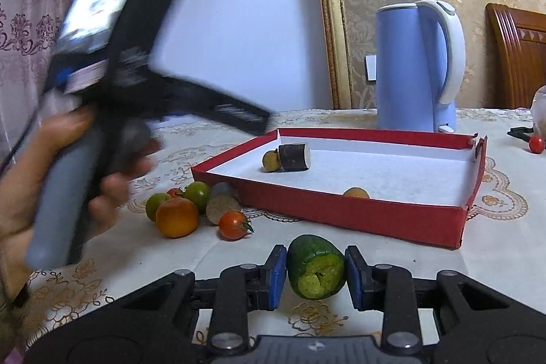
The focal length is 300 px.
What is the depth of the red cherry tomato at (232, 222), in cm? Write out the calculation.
Actual size ≈ 2.6 cm
Endpoints: (227, 212), (240, 238)
Apparent size = √((240 - 227)² + (238 - 212)²) = 29 px
Distance = focal length × actual size / apparent size = 300 × 2.6 / 29 = 26.9 cm
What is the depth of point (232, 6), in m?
1.00
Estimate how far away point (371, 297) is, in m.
0.09
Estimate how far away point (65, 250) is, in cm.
13.2
